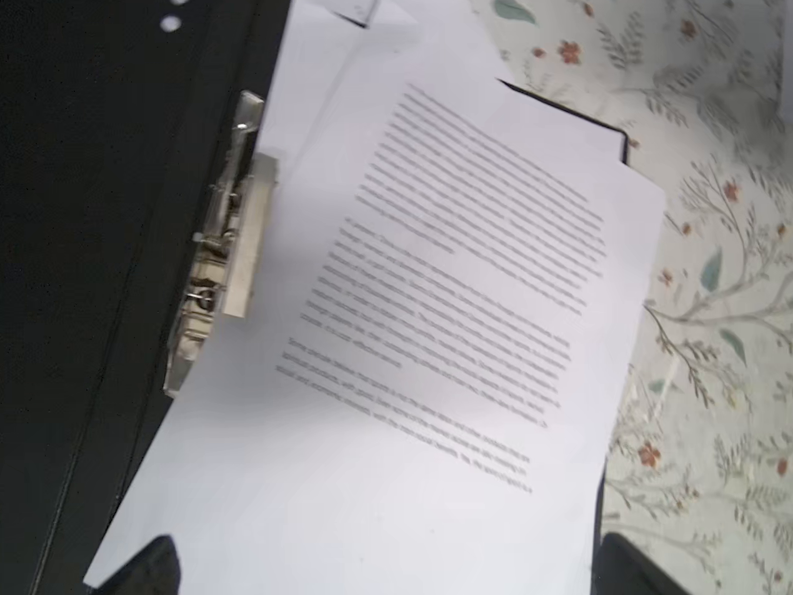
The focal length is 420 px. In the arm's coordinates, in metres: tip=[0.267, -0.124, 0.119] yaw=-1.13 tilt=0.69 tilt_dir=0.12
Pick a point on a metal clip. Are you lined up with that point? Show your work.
Metal clip: at (232, 235)
Where the gripper would land if it went straight down: (322, 479)
Error right in the image ≈ -0.046 m
Error up in the image ≈ 0.105 m
Image right, in the arm's axes = (cos(yaw), sin(yaw)) = (cos(-1.13), sin(-1.13)) = (0.427, -0.904)
Image up, in the arm's axes = (-sin(yaw), cos(yaw)) = (0.904, 0.427)
Move = error right · image right + error up · image up = -0.046 · (0.427, -0.904) + 0.105 · (0.904, 0.427) = (0.075, 0.086) m
Target = tip + move = (0.267, -0.124) + (0.075, 0.086) = (0.342, -0.038) m
Length of the move = √(0.075² + 0.086²) = 0.114 m
Lined up (within 0.02 m)? 0.114 ≥ 0.02, so no
